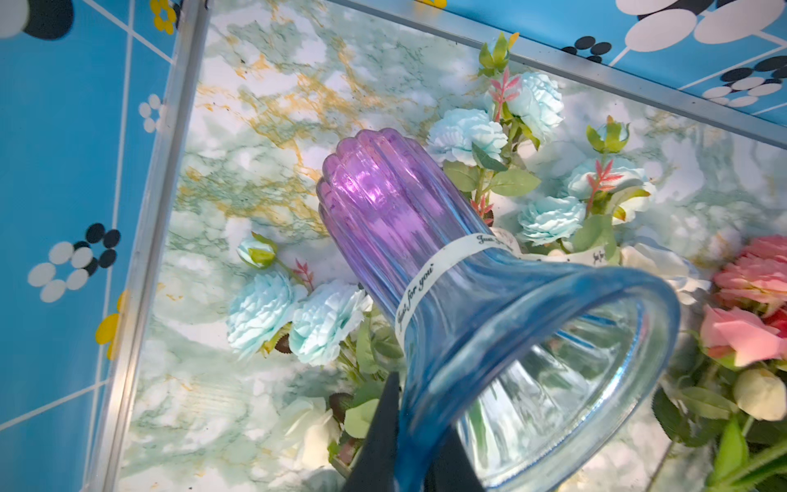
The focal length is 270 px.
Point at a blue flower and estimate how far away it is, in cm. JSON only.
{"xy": [329, 315], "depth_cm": 22.7}
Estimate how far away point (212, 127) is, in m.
0.260
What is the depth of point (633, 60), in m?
0.335
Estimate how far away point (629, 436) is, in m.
0.336
